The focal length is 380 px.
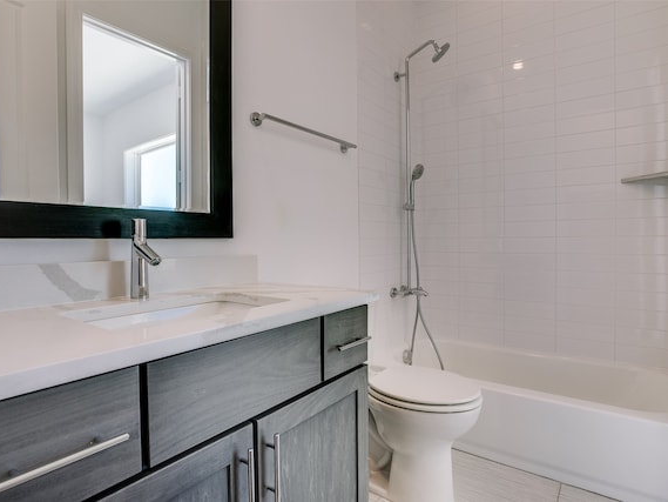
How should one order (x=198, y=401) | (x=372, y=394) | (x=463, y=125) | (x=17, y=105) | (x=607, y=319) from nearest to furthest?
(x=198, y=401), (x=17, y=105), (x=372, y=394), (x=607, y=319), (x=463, y=125)

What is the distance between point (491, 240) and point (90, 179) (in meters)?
2.06

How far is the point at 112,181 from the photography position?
1031 millimetres

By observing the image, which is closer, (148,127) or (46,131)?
(46,131)

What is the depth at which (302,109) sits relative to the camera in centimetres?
163

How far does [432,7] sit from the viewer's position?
8.15 ft

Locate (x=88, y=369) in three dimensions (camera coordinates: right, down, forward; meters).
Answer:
(-0.31, 0.15, 0.49)

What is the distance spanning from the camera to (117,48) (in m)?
1.06

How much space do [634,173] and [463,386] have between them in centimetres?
144

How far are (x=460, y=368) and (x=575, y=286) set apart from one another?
821 mm

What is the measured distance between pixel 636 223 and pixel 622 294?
1.20 ft

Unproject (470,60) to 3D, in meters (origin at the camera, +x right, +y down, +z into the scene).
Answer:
(0.85, -1.18, 2.37)

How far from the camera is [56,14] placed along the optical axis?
0.94 m

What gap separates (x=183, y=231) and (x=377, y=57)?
157cm

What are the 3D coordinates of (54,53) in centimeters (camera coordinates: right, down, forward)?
(-66, -47, 94)

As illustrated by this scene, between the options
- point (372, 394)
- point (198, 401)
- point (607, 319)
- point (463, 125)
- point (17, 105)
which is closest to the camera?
point (198, 401)

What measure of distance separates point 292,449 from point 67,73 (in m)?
1.03

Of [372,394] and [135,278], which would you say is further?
[372,394]

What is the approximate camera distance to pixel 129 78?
1.08m

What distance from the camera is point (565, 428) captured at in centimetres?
156

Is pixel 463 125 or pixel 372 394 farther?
pixel 463 125

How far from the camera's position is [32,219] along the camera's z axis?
88cm

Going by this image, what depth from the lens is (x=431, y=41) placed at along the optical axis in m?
2.09
